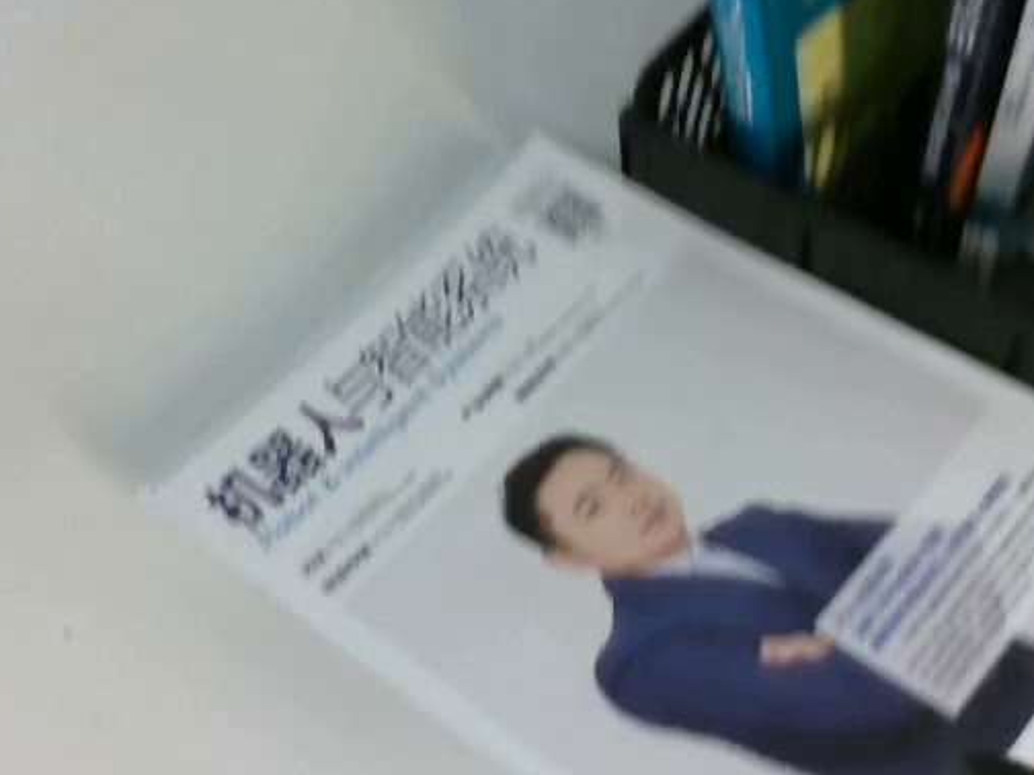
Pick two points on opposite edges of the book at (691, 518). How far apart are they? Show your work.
True size: about 28.2 cm
Opposite edges: (371, 287), (1006, 746)
Apparent size = sqrt((1006 - 371)^2 + (746 - 287)^2) = 784 px
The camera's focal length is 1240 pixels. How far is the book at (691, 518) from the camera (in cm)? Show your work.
Depth = focal length * true size / apparent size = 1240 * 28.2 / 784 = 44.6 cm
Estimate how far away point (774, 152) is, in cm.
44.6
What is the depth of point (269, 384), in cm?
47.4
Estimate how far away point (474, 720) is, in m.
0.409
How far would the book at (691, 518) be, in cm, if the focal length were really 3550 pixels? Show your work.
Depth = focal length * true size / apparent size = 3550 * 28.2 / 784 = 127.7 cm
